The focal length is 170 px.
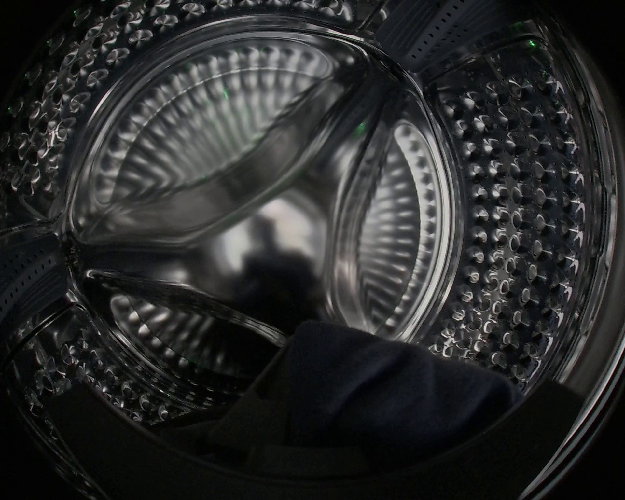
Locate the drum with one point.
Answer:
(515, 196)

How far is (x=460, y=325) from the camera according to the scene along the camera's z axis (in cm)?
17.4
